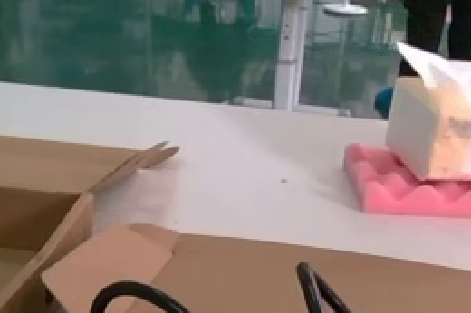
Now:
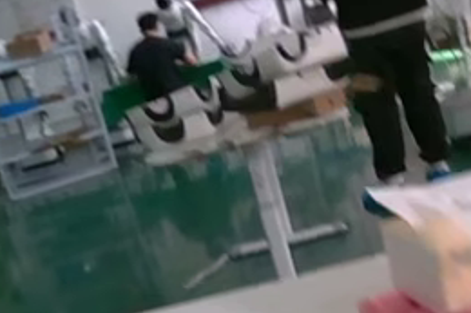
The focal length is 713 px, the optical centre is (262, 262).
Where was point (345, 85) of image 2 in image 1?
out of view
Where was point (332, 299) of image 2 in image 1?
[324, 140]
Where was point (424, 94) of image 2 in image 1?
out of view
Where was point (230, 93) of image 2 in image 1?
out of view
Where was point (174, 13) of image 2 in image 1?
out of view
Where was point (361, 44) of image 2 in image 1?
out of view
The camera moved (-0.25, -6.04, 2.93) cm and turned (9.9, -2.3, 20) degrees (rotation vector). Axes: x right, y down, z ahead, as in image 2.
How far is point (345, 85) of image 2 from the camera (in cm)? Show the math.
Same point in image 1: out of view, so can't triangulate
Estimated depth ≈ 186.9 cm
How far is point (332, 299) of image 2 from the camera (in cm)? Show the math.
Same point in image 1: (324, 140)
Lens distortion: small
Corrected for the turn = (324, 140) rotated by (-9.9, 2.3, -20) degrees = (327, 243)
Shift in y = 243 - 299 = -56 px
Pixels from centre = 243 - 262 = -19 px
Depth = (focal length · move down - pixels from centre · move ahead) / shift = (713 · (-6.04) - (-19) · 2.93) / (-56) = (-4306.52 - (-55.67)) / (-56) = -4250.85 / (-56) = 75.9 cm
